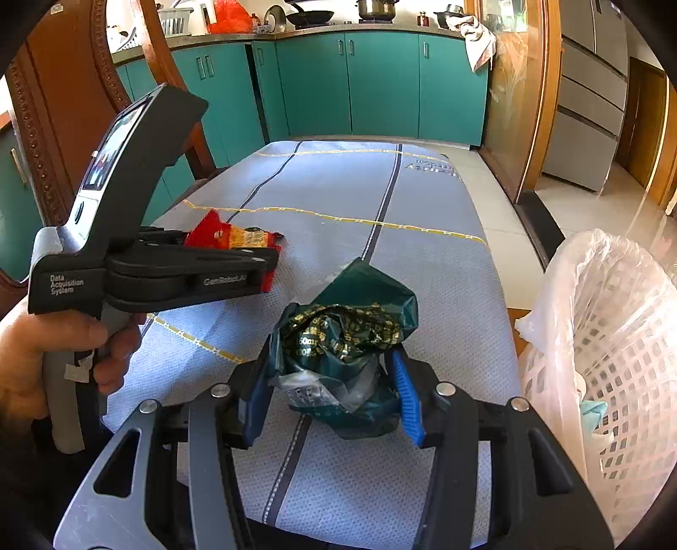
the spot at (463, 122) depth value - 124.9 centimetres
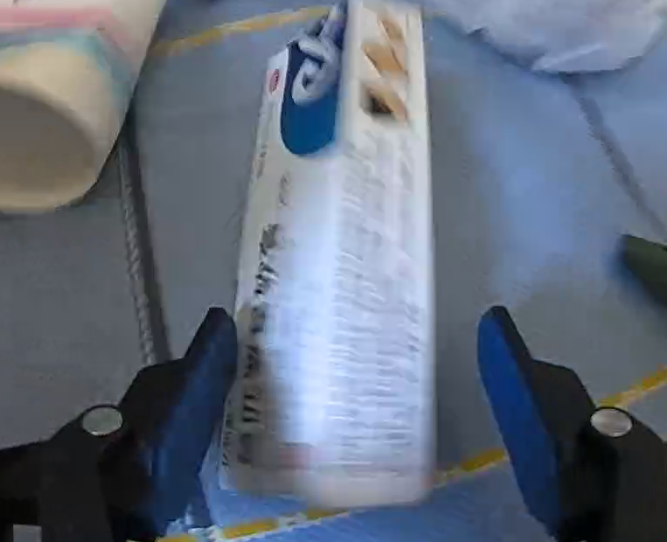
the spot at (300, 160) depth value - 12.6 centimetres
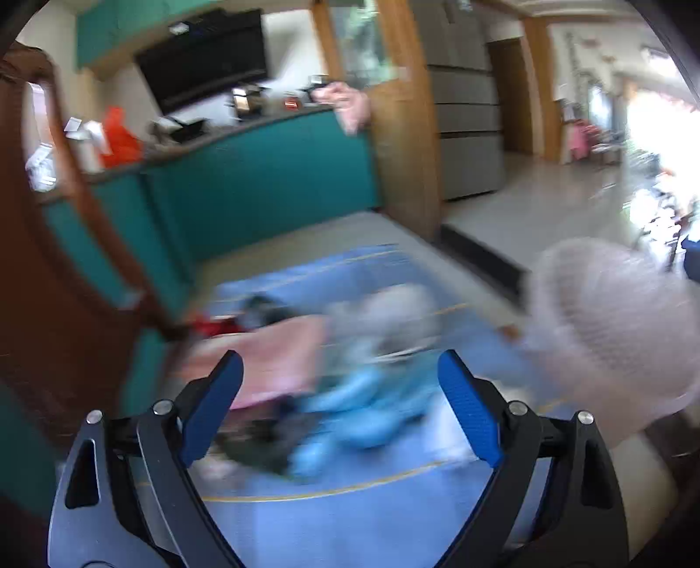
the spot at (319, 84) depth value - 152.2 centimetres
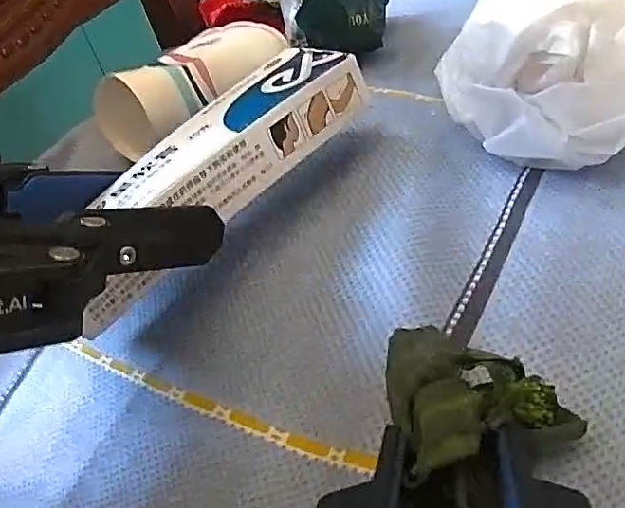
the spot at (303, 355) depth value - 16.5 centimetres
